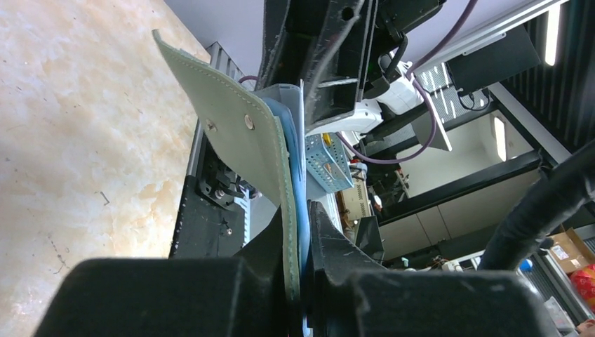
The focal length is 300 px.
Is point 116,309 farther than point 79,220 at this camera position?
No

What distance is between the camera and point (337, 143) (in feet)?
3.418

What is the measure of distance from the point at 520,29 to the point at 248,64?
0.710 metres

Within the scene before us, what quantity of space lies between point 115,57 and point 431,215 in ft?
14.135

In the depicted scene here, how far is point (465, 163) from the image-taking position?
166.09 inches

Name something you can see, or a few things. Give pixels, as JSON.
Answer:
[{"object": "grey-green stitched cover", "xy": [234, 134]}]

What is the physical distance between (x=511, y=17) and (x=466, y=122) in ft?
13.422

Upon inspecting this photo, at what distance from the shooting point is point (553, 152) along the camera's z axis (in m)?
3.670

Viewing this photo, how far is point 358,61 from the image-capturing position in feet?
0.663

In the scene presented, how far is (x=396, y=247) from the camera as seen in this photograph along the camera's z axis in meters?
4.233

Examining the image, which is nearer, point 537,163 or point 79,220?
point 79,220

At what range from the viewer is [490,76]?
824 mm

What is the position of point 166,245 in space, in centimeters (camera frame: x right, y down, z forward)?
(-14.4, 8.1, 32.0)

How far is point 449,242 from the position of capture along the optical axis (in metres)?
4.061

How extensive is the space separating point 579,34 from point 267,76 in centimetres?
374.7

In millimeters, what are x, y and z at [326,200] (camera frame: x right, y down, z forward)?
(70, 93, 891)

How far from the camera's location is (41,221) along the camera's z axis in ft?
0.734

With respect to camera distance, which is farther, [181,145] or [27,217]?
[181,145]
